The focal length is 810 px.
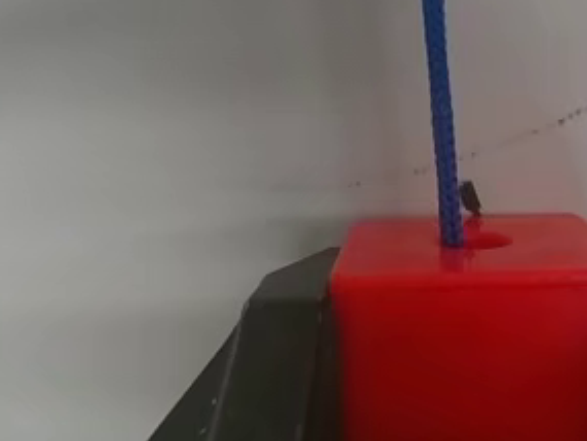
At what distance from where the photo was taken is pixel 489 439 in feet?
0.253

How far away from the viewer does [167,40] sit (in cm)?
10.0

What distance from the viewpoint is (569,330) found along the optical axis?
0.074 meters

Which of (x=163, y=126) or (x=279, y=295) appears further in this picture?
(x=163, y=126)

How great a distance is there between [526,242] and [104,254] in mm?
56

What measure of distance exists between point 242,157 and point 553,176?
0.039 metres

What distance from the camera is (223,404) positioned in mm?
66

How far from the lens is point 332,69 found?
9.6 centimetres

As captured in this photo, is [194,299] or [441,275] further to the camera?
[194,299]

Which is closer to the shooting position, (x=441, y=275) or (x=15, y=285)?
(x=441, y=275)

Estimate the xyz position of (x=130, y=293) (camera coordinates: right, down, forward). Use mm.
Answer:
(-21, 10, 113)

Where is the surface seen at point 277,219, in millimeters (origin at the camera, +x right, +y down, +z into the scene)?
(-2, 0, 104)

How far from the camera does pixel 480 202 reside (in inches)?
3.96

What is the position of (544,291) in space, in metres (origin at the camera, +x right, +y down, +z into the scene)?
(0.023, 0.007, 0.073)

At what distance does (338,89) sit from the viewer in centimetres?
9.7

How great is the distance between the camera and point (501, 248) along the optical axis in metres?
0.083

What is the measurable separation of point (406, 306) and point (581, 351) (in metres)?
0.017

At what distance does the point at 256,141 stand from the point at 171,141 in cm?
1.1

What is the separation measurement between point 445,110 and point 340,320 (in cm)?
2.6

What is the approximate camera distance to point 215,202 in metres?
0.106
